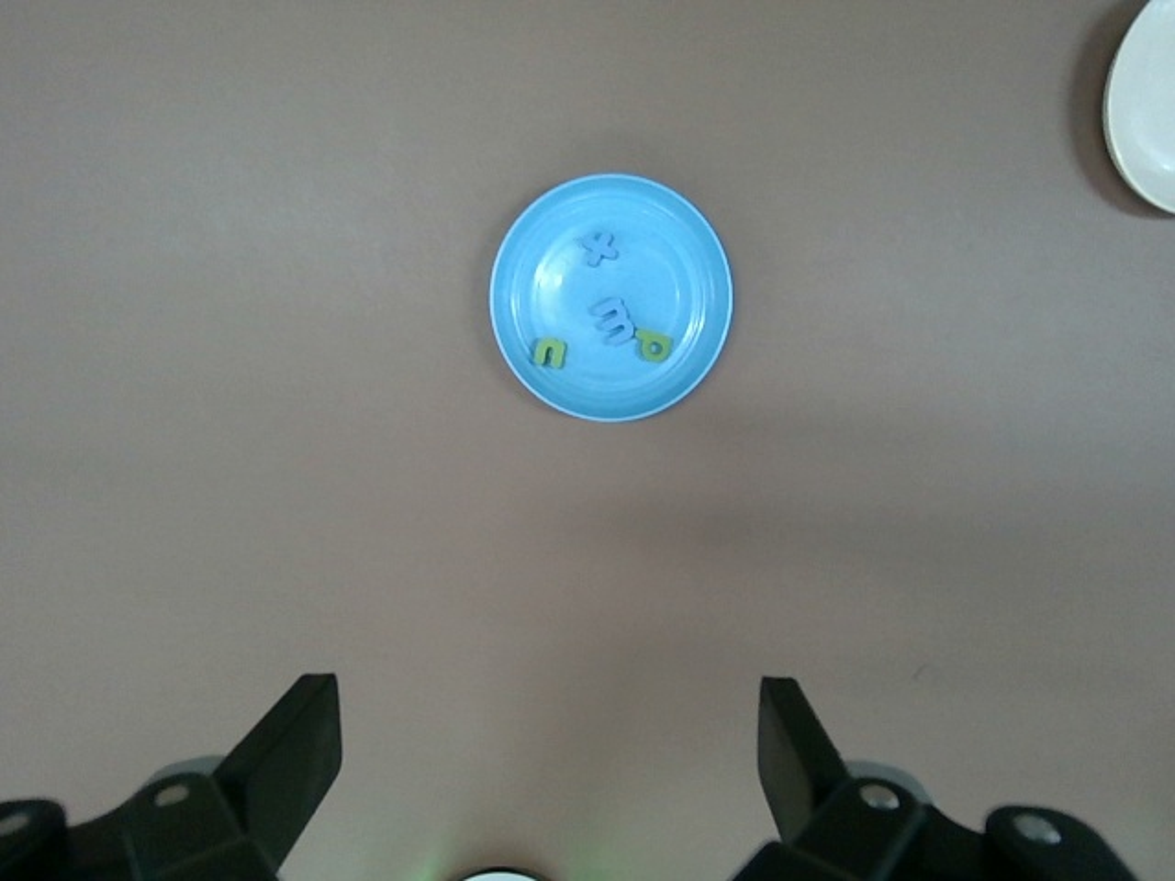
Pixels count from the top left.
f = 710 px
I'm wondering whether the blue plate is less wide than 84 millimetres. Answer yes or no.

No.

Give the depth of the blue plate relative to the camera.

600 millimetres.

